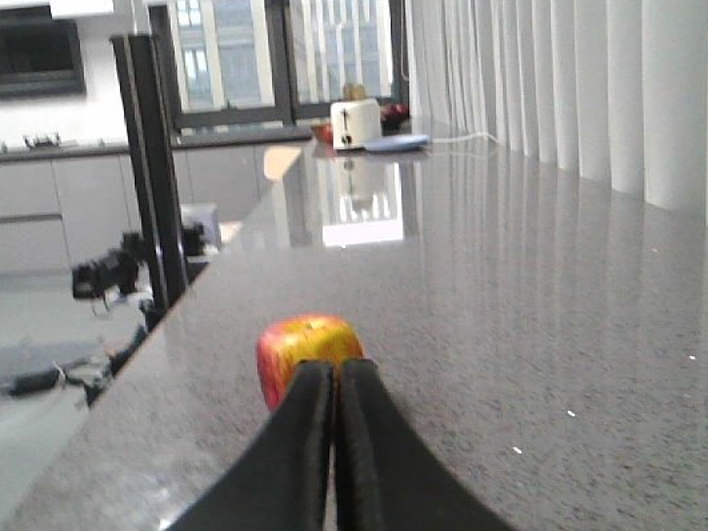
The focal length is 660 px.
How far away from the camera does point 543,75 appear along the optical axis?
1.544 metres

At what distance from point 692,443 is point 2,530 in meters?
0.376

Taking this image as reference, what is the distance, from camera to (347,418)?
3.99 inches

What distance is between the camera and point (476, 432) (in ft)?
1.334

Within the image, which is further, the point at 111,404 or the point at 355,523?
the point at 111,404

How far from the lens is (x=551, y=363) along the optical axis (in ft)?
1.623

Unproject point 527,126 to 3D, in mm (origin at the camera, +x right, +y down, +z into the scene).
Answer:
(452, -365, 1726)

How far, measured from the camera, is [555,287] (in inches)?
26.19

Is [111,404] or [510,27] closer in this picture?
[111,404]

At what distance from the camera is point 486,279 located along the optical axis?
709mm

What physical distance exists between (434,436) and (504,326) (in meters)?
0.193

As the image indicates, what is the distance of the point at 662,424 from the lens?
0.400m

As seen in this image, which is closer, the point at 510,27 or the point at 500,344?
the point at 500,344

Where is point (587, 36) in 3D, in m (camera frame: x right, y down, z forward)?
(0.431, -0.424, 1.222)

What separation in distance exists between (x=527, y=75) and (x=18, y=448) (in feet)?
6.472

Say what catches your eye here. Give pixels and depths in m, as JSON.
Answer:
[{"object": "toaster", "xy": [356, 122], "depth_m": 2.222}, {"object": "apple", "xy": [307, 342], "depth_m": 0.397}]

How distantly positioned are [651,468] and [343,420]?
311 mm

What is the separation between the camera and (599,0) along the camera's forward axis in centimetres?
117.3
